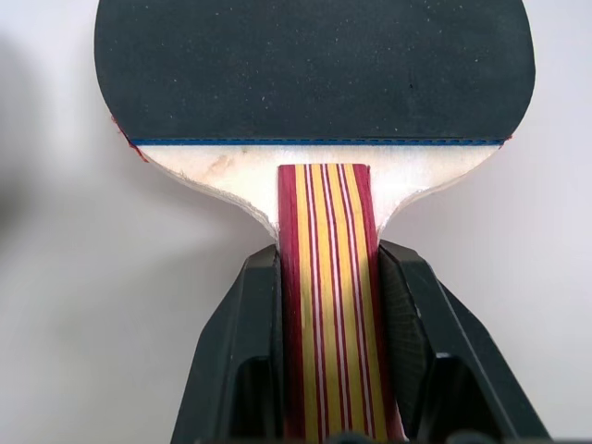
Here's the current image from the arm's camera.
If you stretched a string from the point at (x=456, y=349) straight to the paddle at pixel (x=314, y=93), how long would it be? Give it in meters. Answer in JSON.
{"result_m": 0.075}
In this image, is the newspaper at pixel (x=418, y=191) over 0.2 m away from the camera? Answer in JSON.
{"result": null}
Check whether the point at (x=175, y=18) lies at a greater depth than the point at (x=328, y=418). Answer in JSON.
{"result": true}
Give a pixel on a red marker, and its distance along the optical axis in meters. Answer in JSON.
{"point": null, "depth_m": null}
